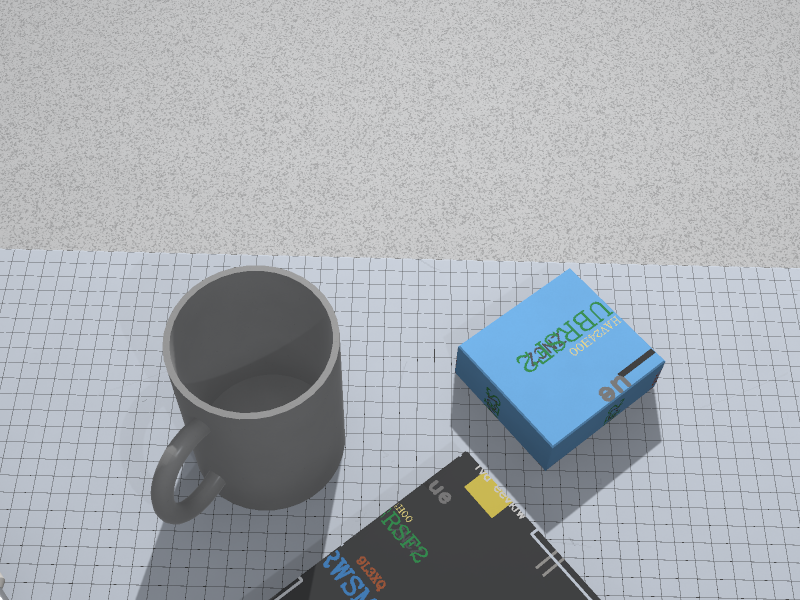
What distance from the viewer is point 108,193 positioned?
1.743 metres

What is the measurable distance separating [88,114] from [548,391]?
1.406 meters

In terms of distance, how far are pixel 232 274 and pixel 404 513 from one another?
0.458 feet

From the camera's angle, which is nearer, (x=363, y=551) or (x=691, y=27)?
(x=363, y=551)

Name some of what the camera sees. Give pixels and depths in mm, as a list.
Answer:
- mug (252, 368): 603 mm

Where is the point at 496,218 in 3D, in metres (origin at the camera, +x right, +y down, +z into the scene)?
(0.145, -0.122, 1.732)

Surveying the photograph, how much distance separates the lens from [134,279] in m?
0.646

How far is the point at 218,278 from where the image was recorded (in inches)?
20.57

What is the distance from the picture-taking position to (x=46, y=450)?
59.1 cm

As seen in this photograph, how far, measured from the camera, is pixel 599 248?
1.707 meters

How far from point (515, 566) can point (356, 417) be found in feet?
0.392

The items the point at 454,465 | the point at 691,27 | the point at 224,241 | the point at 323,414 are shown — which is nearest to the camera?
the point at 323,414

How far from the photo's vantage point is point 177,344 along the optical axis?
0.522 metres

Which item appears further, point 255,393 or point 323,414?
point 255,393

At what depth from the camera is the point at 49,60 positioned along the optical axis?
6.166 ft

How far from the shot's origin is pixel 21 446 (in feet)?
1.942

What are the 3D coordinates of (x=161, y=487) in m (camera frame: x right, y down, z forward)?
(-0.103, 0.081, 0.498)

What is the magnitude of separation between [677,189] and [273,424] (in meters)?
1.377
